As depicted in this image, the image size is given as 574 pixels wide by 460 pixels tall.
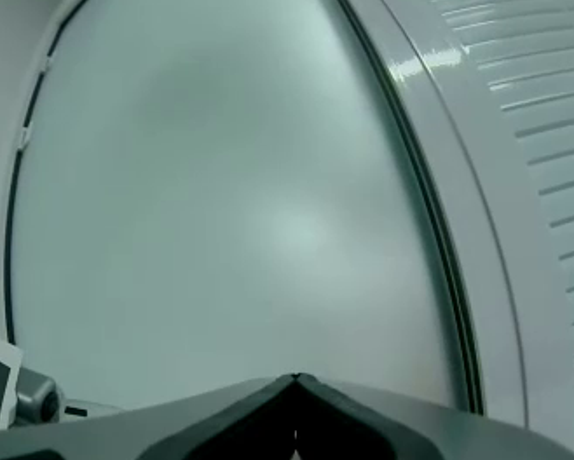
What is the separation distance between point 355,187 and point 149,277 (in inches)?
8.42

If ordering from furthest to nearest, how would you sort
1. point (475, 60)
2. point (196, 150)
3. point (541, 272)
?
point (196, 150), point (475, 60), point (541, 272)

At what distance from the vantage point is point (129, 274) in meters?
0.26

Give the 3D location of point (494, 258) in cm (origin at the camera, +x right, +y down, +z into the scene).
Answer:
(11.5, 1.5, 12.1)

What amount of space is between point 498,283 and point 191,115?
299 mm

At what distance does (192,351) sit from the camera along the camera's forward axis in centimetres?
21.3

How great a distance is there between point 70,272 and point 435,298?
1.482 ft

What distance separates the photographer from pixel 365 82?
0.614 ft

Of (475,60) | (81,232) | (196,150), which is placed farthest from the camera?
(81,232)

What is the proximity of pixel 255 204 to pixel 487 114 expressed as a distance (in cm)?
17.8

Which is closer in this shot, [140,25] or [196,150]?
[196,150]

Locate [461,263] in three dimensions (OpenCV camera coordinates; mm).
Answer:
(98, 18, 129)

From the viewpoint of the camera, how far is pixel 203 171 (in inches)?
9.37

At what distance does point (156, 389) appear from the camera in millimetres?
226

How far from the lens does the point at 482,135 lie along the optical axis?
135 mm

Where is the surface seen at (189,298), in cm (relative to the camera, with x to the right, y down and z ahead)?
(-8.7, 6.0, 22.2)

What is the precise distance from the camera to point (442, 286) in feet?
0.48

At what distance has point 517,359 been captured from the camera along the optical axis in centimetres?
10.6

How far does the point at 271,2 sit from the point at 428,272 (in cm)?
31.8

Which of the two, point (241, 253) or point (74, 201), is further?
point (74, 201)

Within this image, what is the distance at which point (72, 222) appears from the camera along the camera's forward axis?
34.3cm

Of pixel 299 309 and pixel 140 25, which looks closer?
pixel 299 309

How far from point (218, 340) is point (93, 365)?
0.23 m
